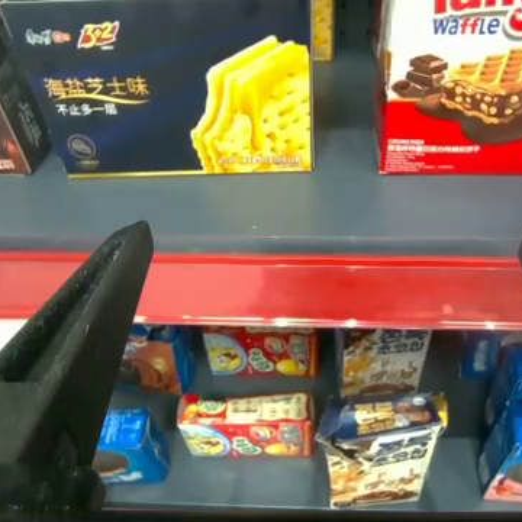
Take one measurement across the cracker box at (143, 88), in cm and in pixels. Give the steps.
Physical span ≈ 15.5 cm
Endpoints: (32, 88), (309, 88)
Span in the image = 309 - 32 = 277 px
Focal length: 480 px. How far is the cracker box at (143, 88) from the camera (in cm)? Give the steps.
Distance = focal length × physical span / span in the image = 480 × 15.5 / 277 = 26.9 cm
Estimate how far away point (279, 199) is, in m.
0.282
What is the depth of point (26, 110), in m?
0.302
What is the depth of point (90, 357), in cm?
8.8
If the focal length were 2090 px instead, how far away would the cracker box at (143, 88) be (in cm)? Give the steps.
Distance = focal length × physical span / span in the image = 2090 × 15.5 / 277 = 116.9 cm
